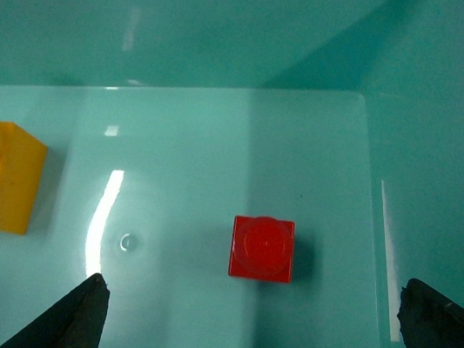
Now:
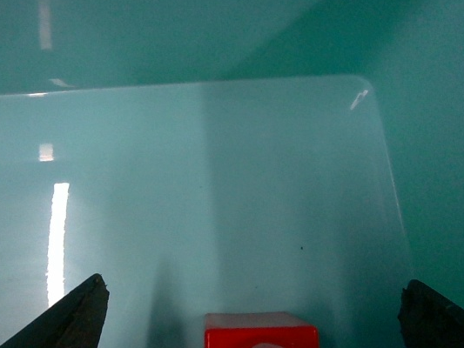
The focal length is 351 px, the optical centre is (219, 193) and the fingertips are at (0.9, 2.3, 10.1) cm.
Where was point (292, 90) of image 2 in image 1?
[310, 97]
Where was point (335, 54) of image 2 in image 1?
[339, 77]
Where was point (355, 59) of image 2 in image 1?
[353, 81]
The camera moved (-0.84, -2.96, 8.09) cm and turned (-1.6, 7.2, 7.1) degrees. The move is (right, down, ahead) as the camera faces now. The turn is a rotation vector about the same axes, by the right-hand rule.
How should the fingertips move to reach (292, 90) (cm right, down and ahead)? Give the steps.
Same point in image 1: (310, 97)
Lens distortion: small
Corrected for the turn = (310, 97) rotated by (1.6, -7.2, -7.1) degrees = (252, 81)
Shift in x = 252 − 292 = -40 px
Pixels from centre = 252 − 219 = 33 px
Depth = (focal length × move right − pixels from centre × move ahead) / shift = (351 × (-0.84) − 33 × 8.09) / (-40) = (-294.84 − 266.97) / (-40) = -561.81 / (-40) = 14.0 cm
Right of the camera = (x − centre x) × depth / focal length = (292 − 219) × 14.0 / 351 = 2.9 cm
Down from the camera = (y − centre y) × depth / focal length = (90 − 193) × 14.0 / 351 = -4.1 cm
From the fingertips = (right, down, depth) − fingertips = (2.9, -4.1, 14.0) − (0.9, 2.3, 10.1) = (2.0, -6.4, 3.9) cm
Would the fingertips close on that exact spot? no
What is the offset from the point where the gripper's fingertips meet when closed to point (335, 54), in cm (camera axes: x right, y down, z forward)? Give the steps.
Same point in image 1: (339, 77)
Lens distortion: small
Corrected for the turn = (339, 77) rotated by (1.6, -7.2, -7.1) degrees = (277, 59)
Shift in x = 277 − 335 = -58 px
Pixels from centre = 277 − 219 = 58 px
Depth = (focal length × move right − pixels from centre × move ahead) / shift = (351 × (-0.84) − 58 × 8.09) / (-58) = (-294.84 − 469.22) / (-58) = -764.06 / (-58) = 13.2 cm
Right of the camera = (x − centre x) × depth / focal length = (335 − 219) × 13.2 / 351 = 4.4 cm
Down from the camera = (y − centre y) × depth / focal length = (54 − 193) × 13.2 / 351 = -5.2 cm
From the fingertips = (right, down, depth) − fingertips = (4.4, -5.2, 13.2) − (0.9, 2.3, 10.1) = (3.5, -7.5, 3.1) cm
Would the fingertips close on that exact spot? no
